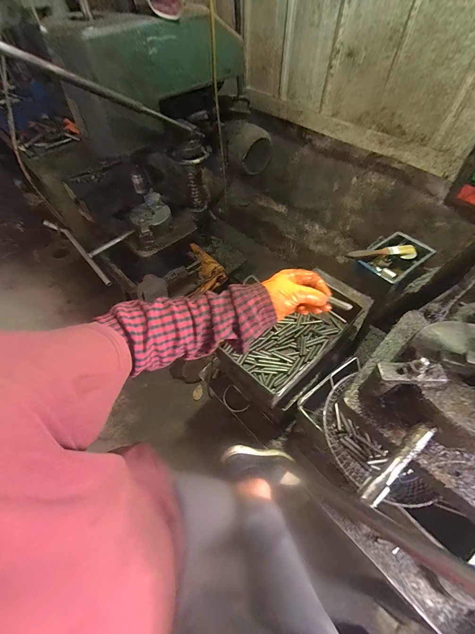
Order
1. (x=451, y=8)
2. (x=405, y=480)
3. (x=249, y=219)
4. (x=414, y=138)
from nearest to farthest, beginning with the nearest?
(x=405, y=480)
(x=451, y=8)
(x=414, y=138)
(x=249, y=219)

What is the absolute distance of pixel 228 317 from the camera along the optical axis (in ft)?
1.38

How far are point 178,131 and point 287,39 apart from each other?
0.71m

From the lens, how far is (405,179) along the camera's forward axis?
116.9 cm

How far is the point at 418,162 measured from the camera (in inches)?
42.91

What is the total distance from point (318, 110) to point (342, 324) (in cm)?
95.9

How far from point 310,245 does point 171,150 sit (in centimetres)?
108.9

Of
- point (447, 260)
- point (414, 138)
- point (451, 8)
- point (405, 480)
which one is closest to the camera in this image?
point (405, 480)

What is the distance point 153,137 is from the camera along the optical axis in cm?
89.1

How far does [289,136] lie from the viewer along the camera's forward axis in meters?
1.42

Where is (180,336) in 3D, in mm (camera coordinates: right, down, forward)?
(-86, 29, 410)

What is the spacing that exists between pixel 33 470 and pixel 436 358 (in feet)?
1.67

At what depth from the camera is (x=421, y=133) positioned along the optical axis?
1.02 meters

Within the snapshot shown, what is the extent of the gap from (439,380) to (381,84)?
1137 millimetres

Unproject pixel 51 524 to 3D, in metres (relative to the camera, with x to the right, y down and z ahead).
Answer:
(-0.144, 0.160, 0.212)

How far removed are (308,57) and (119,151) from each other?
868mm

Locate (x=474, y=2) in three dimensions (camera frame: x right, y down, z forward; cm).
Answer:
(64.8, -86.0, 74.8)

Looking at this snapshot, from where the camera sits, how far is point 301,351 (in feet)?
3.05

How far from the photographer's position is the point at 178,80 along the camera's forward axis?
0.85 m

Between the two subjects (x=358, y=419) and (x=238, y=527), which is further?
(x=238, y=527)

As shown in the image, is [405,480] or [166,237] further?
[166,237]

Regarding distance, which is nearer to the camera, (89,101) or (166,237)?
(89,101)

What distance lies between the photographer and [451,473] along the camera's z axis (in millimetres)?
407
